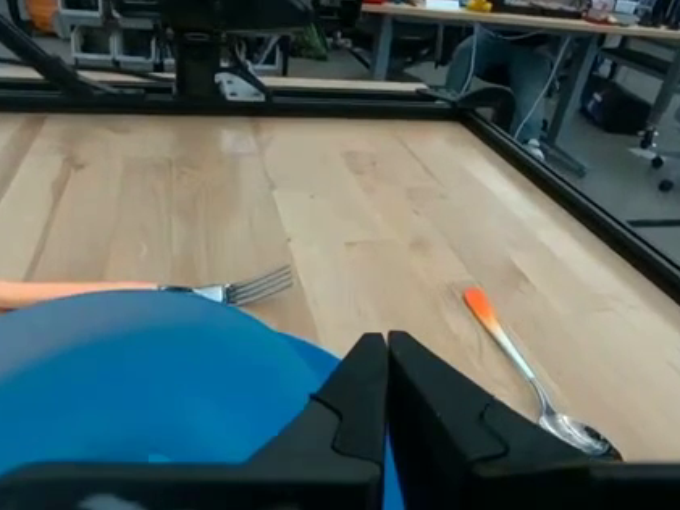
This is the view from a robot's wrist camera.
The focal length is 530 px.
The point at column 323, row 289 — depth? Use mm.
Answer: 389
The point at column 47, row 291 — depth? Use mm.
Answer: 342
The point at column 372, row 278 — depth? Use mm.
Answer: 408
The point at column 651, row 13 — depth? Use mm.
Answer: 2840
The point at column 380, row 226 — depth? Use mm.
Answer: 476
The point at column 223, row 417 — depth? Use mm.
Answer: 250
